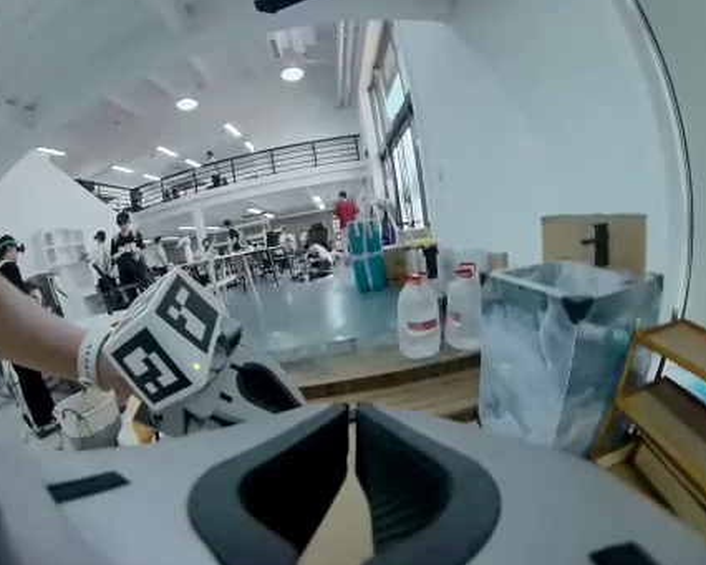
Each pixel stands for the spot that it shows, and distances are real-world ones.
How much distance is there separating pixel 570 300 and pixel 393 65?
199.61 inches

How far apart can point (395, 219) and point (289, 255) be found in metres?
2.435

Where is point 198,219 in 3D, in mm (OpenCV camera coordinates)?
(-4281, -1742, 6206)

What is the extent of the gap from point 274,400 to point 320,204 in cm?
673.8

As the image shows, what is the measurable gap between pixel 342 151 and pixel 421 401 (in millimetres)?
6420

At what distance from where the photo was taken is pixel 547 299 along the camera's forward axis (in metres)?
0.604

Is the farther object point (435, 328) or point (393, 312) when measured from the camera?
point (393, 312)

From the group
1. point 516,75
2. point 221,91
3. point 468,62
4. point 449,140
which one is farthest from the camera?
point 221,91

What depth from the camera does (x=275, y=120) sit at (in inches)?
222.12

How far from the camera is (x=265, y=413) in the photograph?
209 mm

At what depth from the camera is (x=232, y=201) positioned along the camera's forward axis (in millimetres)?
6219

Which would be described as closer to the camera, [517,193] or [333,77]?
[517,193]

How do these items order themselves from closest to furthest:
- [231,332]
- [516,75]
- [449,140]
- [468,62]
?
[231,332], [516,75], [468,62], [449,140]

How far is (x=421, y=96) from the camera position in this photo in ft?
7.467

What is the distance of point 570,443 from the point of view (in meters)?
0.586

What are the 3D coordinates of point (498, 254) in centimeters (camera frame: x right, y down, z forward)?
(101.4, -19.9, 159.9)

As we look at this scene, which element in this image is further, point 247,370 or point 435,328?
point 435,328

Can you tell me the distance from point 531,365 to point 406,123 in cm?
406.7

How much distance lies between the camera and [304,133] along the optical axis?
5.901m

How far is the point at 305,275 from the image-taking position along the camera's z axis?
15.719 ft

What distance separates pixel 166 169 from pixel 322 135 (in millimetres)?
4484

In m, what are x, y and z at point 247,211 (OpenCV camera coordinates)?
(-2.892, -1.959, 6.471)

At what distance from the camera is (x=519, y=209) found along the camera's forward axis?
1.320m
